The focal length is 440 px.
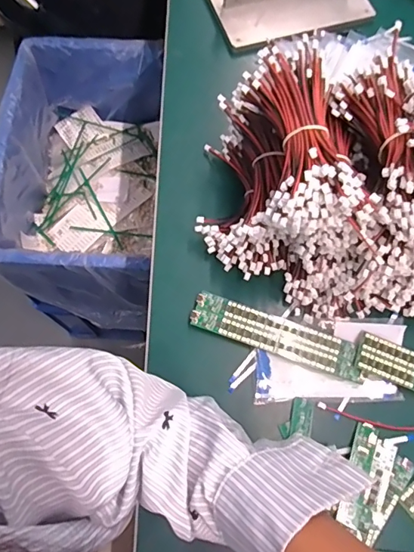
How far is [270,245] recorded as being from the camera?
16.52 inches

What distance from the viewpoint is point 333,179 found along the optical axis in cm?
32.3

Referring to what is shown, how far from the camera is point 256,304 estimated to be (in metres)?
0.44

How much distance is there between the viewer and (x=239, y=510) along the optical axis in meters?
0.25

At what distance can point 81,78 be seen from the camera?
2.541 ft

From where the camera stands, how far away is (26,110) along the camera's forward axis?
0.69 meters

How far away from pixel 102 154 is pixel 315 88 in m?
0.55

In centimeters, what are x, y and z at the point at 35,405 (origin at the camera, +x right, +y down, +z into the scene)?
(-10.0, 7.5, 25.7)

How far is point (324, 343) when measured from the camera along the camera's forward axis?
0.42 meters

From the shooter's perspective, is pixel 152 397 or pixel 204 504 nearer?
pixel 204 504

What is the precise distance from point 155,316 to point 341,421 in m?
0.20

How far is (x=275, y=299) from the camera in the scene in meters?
0.44

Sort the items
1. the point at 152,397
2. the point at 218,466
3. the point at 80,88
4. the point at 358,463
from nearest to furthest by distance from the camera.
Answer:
the point at 218,466, the point at 152,397, the point at 358,463, the point at 80,88

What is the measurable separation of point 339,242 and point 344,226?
0.02 m

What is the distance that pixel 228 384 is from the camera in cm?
41.5

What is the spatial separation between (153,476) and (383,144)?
12.23 inches

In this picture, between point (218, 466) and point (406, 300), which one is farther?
point (406, 300)

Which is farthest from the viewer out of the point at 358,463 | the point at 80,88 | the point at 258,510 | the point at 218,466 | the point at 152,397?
the point at 80,88

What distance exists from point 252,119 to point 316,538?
0.34 meters

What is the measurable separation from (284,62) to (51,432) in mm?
326

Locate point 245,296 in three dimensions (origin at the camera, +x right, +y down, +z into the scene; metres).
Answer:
(0.039, 0.019, 0.440)

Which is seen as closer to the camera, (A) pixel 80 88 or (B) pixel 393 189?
(B) pixel 393 189

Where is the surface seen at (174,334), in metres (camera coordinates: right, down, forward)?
(-0.031, 0.056, 0.425)
